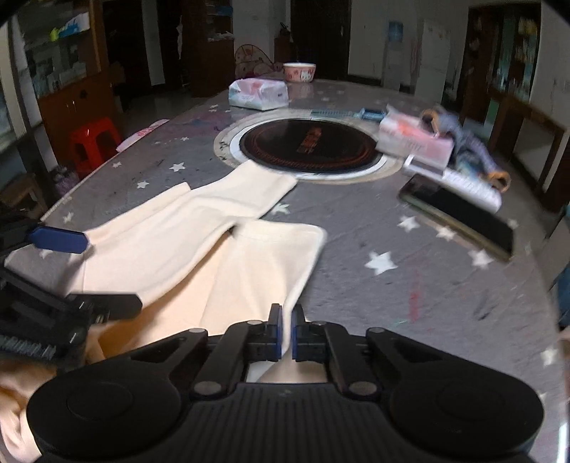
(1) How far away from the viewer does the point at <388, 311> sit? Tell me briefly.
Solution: The point at <388, 311> sits about 0.192 m away.
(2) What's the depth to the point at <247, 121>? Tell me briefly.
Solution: Its depth is about 0.485 m.
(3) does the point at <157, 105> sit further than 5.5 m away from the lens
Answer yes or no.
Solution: No
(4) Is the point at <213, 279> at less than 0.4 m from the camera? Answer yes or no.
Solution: Yes
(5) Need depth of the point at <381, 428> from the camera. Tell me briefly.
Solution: It's roughly 0.041 m from the lens.
